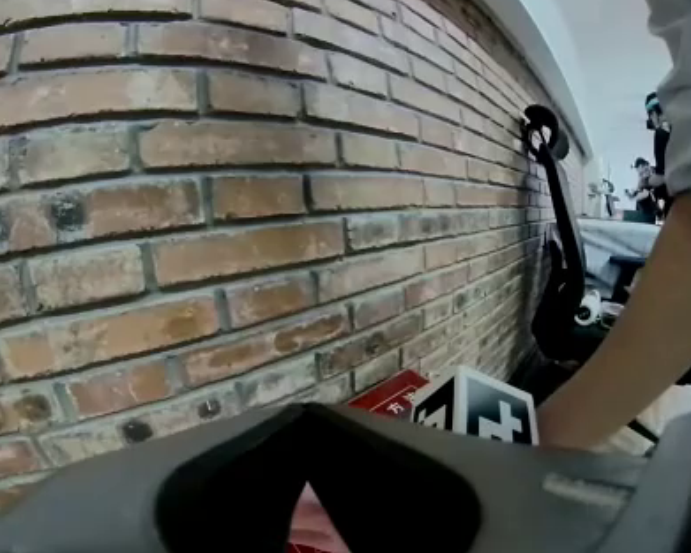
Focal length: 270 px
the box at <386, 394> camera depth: 40 centimeters
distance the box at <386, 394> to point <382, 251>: 22 centimeters
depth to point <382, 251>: 42 centimeters
